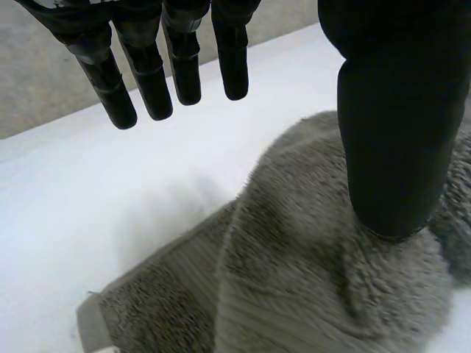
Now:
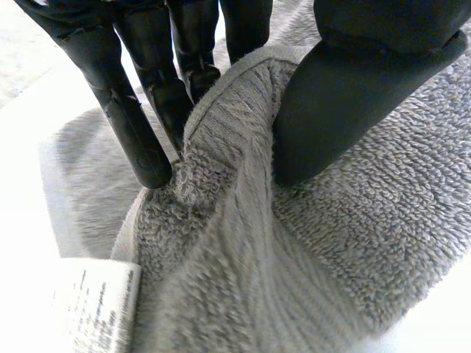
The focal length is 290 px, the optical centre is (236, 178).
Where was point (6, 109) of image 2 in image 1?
[62, 118]
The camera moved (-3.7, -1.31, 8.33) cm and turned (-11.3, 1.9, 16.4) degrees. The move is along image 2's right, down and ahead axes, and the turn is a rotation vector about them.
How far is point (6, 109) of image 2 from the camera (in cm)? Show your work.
In image 1: (62, 118)
Lens distortion: small
Corrected for the turn = (62, 118) rotated by (11.3, -1.9, -16.4) degrees = (21, 112)
Disparity in x = 21 - 6 = 15 px
Pixels from centre = 21 - 236 = -215 px
Depth = (focal length · move right - pixels from centre · move ahead) / disparity = (290 · (-3.7) - (-215) · 8.33) / 15 = (-1073 - (-1790.95)) / 15 = 717.95 / 15 = 47.9 cm
